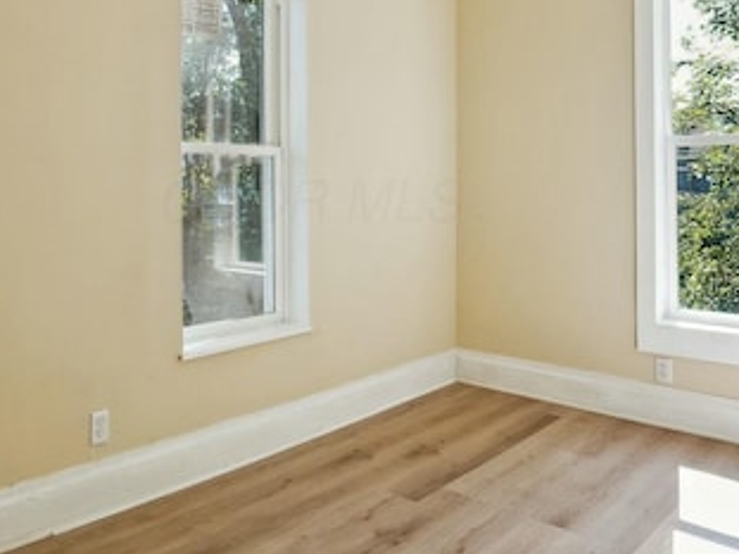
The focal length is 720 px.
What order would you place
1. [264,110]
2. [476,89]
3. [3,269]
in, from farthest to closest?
[476,89] → [264,110] → [3,269]

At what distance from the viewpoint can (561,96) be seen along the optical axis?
393 centimetres

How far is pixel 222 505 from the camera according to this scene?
2.81m

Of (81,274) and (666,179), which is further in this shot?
(666,179)

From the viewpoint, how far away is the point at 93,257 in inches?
101

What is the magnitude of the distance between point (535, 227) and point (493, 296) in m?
0.49

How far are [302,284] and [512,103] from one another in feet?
5.40

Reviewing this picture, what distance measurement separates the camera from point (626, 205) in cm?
378

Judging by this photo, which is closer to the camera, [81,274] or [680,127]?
[81,274]

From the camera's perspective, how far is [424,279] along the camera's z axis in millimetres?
4253

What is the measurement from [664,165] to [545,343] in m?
1.15

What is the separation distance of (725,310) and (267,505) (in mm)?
2364

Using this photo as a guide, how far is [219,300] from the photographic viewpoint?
325 centimetres

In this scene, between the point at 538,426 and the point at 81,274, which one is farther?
the point at 538,426

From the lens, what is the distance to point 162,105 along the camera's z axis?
9.02 feet

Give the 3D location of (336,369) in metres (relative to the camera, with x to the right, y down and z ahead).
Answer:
(-0.18, 0.45, 3.70)

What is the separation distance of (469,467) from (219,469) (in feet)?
3.47

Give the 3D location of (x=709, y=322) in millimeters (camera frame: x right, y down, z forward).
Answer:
(1633, 198, 3700)

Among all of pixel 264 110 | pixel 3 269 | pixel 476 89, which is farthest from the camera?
pixel 476 89

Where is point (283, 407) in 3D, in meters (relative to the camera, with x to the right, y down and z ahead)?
(-0.41, 0.59, 3.40)

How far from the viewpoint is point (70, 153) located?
2465 mm

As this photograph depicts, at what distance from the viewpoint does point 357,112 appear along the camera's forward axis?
12.1 feet

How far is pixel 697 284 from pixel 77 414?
9.58 feet
